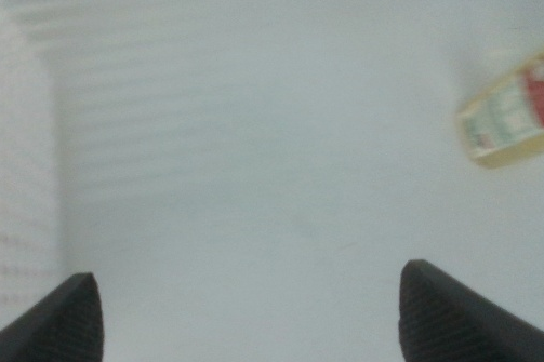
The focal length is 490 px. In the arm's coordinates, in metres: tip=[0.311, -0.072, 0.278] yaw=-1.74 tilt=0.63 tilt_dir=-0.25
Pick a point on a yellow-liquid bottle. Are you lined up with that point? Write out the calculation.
Yellow-liquid bottle: pixel (525, 117)
Going straight down, the gripper lands at: (229, 307)
Error right in the picture ≈ 0.199 m
Error up in the picture ≈ 0.119 m
Picture right, in the arm's axes = (cos(yaw), sin(yaw)) = (cos(-1.74), sin(-1.74)) = (-0.168, -0.986)
Picture up, in the arm's axes = (-sin(yaw), cos(yaw)) = (0.986, -0.168)
Move = error right × picture right + error up × picture up = 0.199 × (-0.168, -0.986) + 0.119 × (0.986, -0.168) = (0.084, -0.216) m
Target = tip + move = (0.311, -0.072) + (0.084, -0.216) = (0.395, -0.288) m
Length of the move = √(0.084² + (-0.216)²) = 0.232 m
Lined up (within 0.02 m)? 0.232 ≥ 0.02, so no
